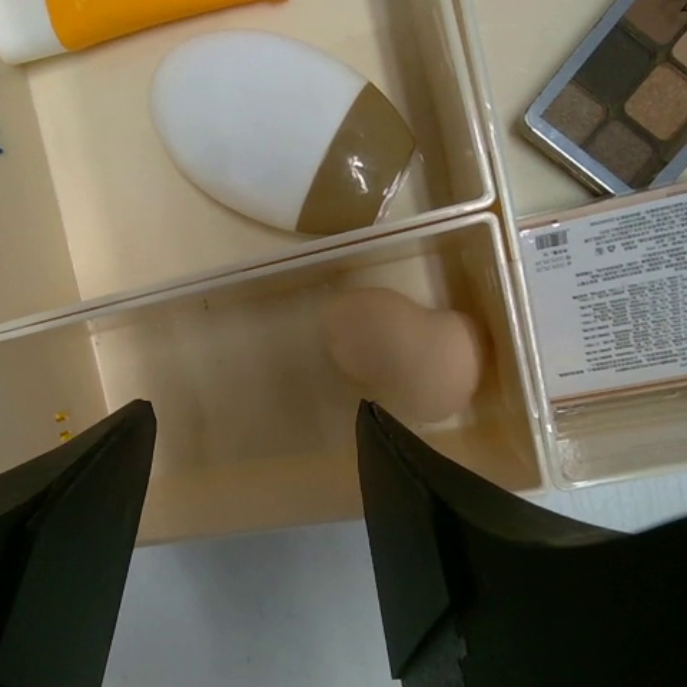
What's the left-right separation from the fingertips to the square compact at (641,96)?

12.4 centimeters to the right.

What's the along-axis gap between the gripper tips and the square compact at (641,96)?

9.7 centimeters.

